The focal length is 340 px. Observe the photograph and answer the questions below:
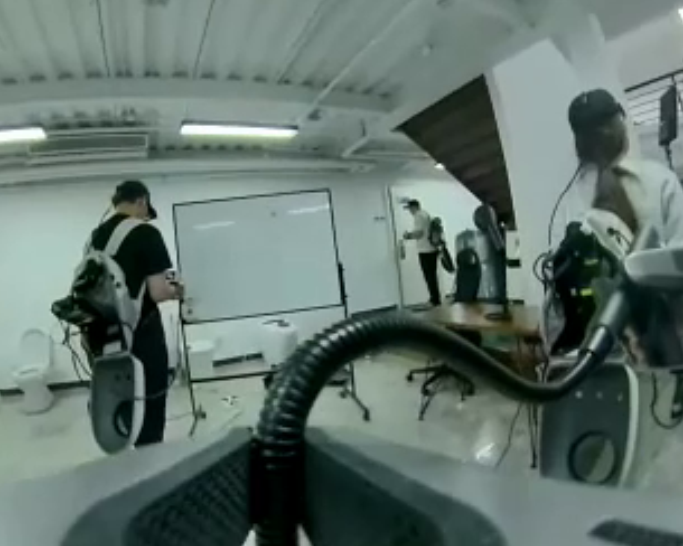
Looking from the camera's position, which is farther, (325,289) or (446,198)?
(446,198)

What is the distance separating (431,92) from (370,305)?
2.892 m

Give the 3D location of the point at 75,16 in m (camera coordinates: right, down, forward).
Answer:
(-1.523, -1.568, 1.316)

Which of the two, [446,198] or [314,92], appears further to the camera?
[446,198]

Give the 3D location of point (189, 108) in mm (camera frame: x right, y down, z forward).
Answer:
(-1414, -1598, 2806)

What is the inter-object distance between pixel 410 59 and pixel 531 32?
1.028 metres

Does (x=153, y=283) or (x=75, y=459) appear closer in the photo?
(x=153, y=283)

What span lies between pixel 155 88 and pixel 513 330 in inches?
114.44

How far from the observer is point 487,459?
166.3 centimetres

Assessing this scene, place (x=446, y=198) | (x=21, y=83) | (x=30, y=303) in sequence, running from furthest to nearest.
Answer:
(x=446, y=198) → (x=30, y=303) → (x=21, y=83)

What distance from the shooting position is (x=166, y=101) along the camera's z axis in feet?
7.602

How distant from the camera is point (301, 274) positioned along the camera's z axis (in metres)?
2.379

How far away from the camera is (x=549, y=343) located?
0.997 meters

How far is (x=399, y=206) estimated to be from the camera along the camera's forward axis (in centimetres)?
479.9

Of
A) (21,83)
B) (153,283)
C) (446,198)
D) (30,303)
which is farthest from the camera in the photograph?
(446,198)

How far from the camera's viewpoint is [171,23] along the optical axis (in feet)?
5.537

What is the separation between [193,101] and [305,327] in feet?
9.703

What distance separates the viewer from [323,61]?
253.9 centimetres

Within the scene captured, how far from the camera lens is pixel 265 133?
296.1cm

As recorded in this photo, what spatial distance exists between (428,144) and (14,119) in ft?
14.504

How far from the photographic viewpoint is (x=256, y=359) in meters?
3.980

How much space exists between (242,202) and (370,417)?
1.766 meters

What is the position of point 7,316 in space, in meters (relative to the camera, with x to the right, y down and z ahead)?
(-3.535, 0.510, 2.547)
